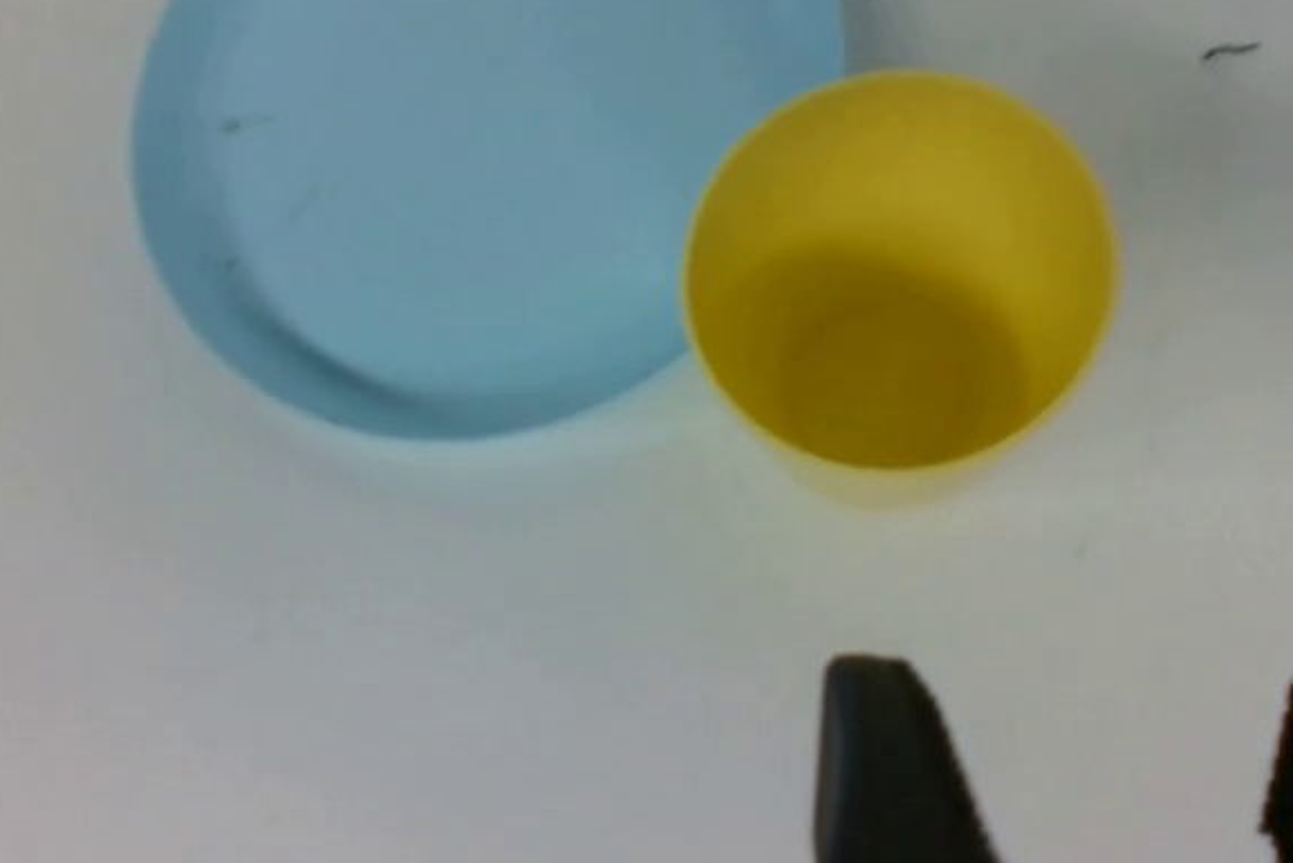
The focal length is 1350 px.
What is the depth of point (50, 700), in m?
0.357
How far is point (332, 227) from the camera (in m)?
0.377
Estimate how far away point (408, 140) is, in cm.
37.8
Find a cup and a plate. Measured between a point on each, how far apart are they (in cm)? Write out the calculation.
Cup: at (895, 272), depth: about 32.8 cm
Plate: at (467, 117), depth: about 37.6 cm
Gap across the image: about 11.7 cm
Depth gap = 37.6 - 32.8 = 4.8 cm
Total distance = sqrt(gap across the image^2 + depth gap^2) = sqrt(11.7^2 + 4.8^2) = 12.6 cm
